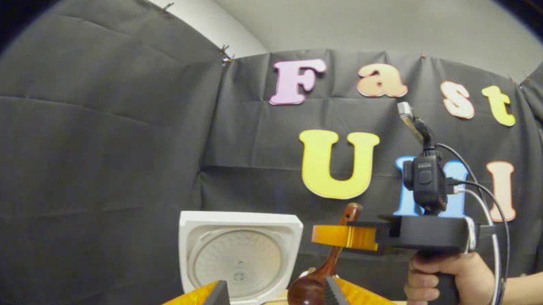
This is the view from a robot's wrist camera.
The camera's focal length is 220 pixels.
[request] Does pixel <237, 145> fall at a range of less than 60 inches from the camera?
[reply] Yep
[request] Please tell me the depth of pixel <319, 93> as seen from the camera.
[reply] 1097 millimeters.
